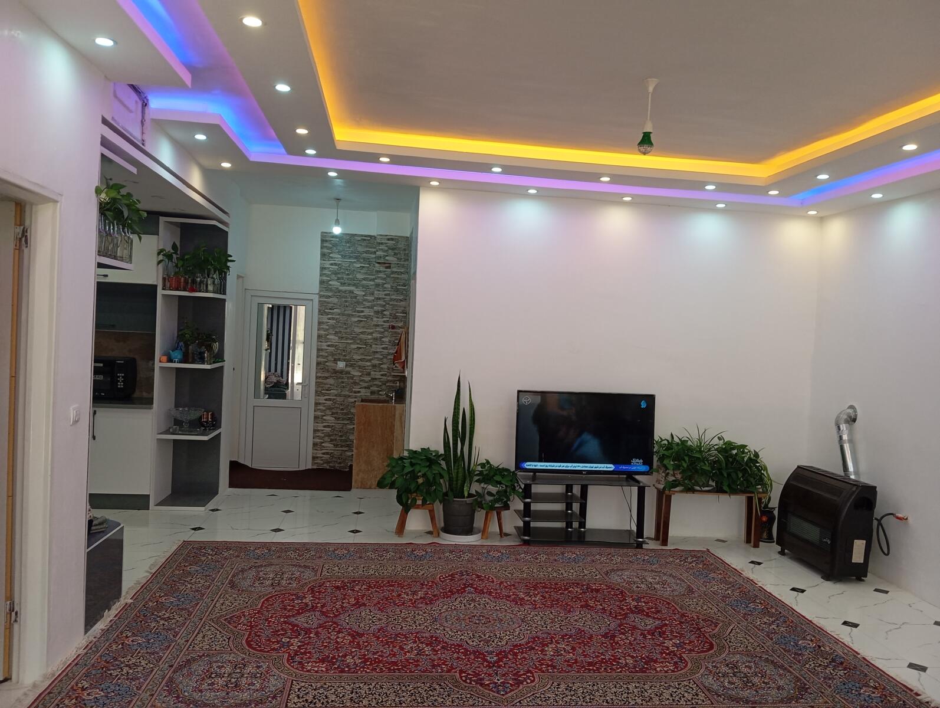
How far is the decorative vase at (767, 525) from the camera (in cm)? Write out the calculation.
Opposite edges: (768, 507), (768, 543)
True size ~ 30.2 cm
Apparent size = 543 - 507 = 36 px
Focal length ~ 760 px
Depth = focal length * true size / apparent size = 760 * 30.2 / 36 = 637.6 cm
